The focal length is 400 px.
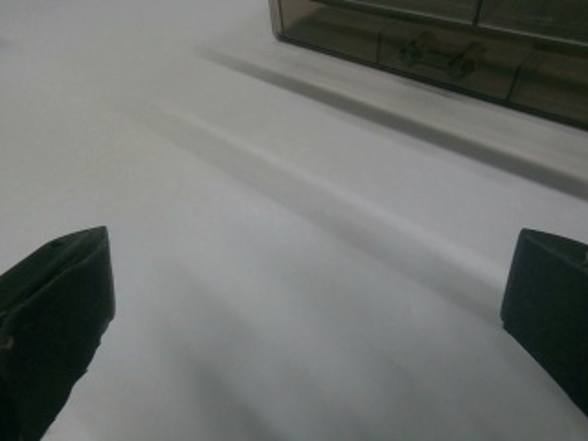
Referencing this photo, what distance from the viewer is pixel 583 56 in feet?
0.550

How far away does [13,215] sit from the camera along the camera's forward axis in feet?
0.619

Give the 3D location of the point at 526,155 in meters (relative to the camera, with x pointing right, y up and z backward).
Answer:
(0.101, 0.028, -0.181)

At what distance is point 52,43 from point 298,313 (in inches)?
12.73

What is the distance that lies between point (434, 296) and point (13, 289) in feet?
0.407

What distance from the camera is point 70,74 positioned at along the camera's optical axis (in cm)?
27.8

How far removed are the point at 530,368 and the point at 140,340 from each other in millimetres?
127

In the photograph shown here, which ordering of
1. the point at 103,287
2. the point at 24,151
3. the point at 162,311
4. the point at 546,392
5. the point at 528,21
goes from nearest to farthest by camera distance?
the point at 103,287
the point at 546,392
the point at 162,311
the point at 528,21
the point at 24,151

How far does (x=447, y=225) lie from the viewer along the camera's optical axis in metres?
0.161

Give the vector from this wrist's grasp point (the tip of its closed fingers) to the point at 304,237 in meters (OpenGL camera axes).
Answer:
(0.003, -0.001, -0.051)

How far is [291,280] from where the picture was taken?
15.1 cm

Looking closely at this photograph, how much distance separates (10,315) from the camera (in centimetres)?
5.6

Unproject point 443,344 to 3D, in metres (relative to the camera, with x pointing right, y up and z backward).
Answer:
(0.047, -0.040, -0.131)

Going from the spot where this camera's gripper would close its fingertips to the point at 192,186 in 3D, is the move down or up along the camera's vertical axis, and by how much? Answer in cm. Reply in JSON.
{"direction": "up", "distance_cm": 2.3}

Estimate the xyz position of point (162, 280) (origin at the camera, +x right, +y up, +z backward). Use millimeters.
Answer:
(-52, -24, -156)

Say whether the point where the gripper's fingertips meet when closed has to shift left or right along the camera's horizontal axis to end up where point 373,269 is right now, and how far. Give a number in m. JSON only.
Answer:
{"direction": "right", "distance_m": 0.029}

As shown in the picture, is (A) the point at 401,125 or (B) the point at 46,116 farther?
(B) the point at 46,116

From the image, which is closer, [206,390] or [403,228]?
[206,390]

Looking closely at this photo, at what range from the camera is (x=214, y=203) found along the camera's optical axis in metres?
0.181

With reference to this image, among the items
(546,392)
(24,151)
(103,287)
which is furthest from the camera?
(24,151)

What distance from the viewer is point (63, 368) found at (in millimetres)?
68

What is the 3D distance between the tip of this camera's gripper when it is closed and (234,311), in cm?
4.7

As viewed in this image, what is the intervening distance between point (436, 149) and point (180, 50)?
0.640 feet

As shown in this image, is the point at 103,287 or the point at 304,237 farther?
the point at 304,237

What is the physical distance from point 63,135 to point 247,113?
0.113 meters

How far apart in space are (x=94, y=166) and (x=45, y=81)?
12.3 cm

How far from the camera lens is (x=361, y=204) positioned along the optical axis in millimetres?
171
